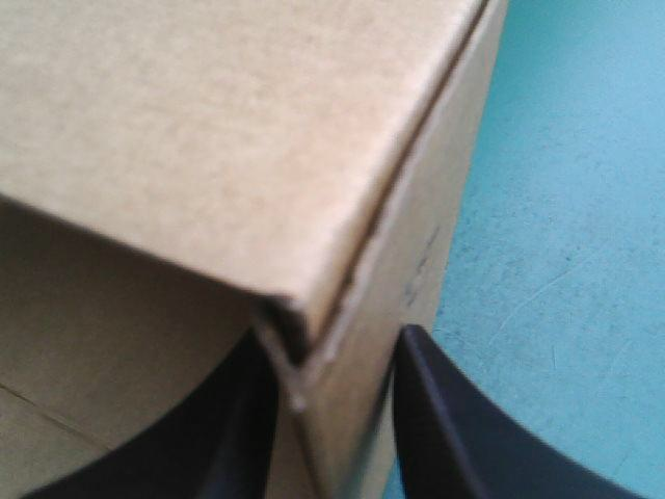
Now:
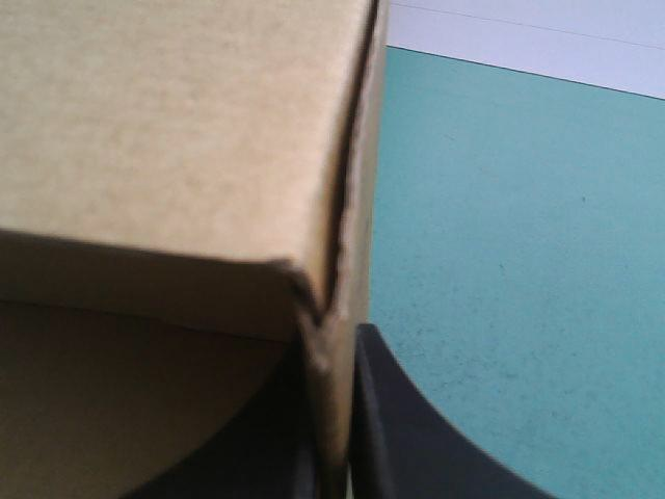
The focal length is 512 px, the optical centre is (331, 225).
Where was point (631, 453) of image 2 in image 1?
out of view
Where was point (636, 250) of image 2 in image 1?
out of view
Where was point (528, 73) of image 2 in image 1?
out of view
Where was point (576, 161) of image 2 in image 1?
out of view
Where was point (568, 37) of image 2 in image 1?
out of view
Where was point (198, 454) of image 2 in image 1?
on the gripper
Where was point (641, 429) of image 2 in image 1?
out of view
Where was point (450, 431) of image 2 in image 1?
on the gripper
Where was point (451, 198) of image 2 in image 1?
out of view
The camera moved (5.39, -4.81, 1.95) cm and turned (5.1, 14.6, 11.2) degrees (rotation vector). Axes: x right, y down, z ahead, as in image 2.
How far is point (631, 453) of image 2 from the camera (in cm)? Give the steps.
Same point in image 1: out of view, so can't triangulate
Depth by eye ≈ 24.8 cm
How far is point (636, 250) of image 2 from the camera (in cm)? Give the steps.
Same point in image 1: out of view, so can't triangulate
Depth by eye ≈ 32.9 cm
